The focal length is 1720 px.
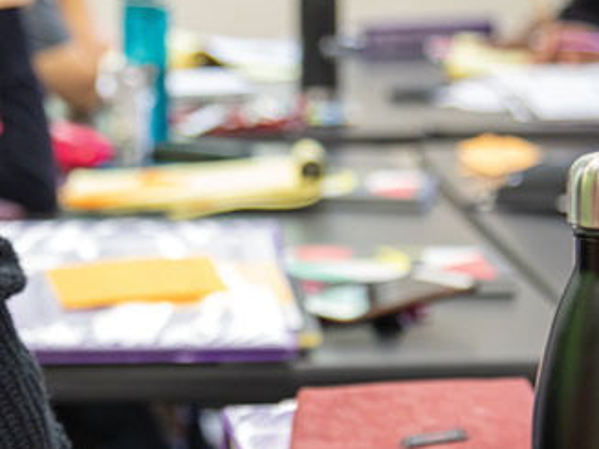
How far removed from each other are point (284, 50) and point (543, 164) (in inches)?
73.6

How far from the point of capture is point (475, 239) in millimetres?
2126

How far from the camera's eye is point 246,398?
1548 mm

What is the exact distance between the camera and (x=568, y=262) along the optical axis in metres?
1.99

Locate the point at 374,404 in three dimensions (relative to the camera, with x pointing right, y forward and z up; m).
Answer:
(0.05, 1.26, -0.13)

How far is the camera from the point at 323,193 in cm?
236

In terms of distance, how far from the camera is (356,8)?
5.74 meters

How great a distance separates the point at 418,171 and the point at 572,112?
56 centimetres

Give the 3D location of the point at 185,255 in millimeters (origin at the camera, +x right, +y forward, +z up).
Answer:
(-124, 1877, -34)

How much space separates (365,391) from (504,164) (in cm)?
132

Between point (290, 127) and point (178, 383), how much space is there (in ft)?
4.77

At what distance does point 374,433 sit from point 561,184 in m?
1.12

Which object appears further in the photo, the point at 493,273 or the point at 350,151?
the point at 350,151

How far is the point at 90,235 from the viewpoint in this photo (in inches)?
77.8

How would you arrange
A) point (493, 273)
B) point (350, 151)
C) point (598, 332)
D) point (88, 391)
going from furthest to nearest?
point (350, 151), point (493, 273), point (88, 391), point (598, 332)

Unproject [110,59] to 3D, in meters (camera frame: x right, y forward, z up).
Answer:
(-0.37, 3.41, 0.33)

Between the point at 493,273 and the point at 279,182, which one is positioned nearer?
the point at 493,273

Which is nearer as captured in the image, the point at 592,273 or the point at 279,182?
the point at 592,273

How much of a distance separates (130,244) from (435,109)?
1417 mm

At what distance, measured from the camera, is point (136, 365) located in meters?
1.55

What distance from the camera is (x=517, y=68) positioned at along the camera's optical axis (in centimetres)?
365

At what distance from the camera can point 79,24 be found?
355 centimetres

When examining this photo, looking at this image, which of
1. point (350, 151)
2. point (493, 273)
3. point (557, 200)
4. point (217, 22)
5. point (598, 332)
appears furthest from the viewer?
point (217, 22)
